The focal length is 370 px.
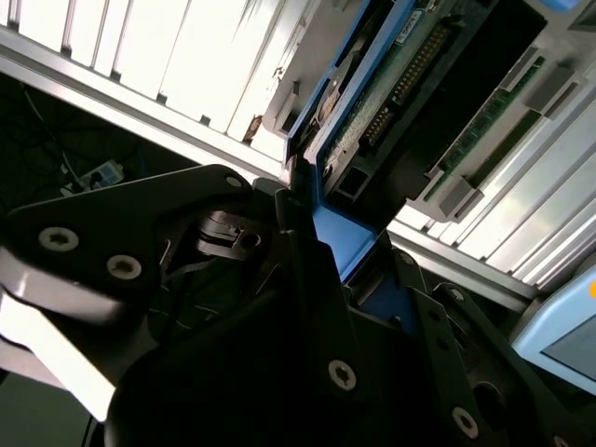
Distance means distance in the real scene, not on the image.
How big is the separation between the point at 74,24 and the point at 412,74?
292 millimetres

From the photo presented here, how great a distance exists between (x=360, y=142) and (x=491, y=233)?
0.316 m

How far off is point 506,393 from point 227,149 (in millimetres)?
291

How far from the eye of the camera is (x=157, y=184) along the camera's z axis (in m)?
0.093

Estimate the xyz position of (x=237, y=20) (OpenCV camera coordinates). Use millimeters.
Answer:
(-45, -156, 282)

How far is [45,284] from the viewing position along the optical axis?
0.062 m

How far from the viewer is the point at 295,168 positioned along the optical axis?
149mm

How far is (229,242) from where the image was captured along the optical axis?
0.356ft

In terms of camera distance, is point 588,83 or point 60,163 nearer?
point 588,83

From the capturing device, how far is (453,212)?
1.091 feet

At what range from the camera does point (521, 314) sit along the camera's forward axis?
43.6 cm

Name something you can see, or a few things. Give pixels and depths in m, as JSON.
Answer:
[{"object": "disk", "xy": [376, 102], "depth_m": 0.122}]

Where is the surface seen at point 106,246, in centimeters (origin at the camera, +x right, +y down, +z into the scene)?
(-3.6, 0.5, 7.0)

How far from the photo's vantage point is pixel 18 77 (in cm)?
30.1

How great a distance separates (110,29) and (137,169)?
1.043 meters

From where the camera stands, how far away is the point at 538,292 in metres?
0.420

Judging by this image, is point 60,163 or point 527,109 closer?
point 527,109
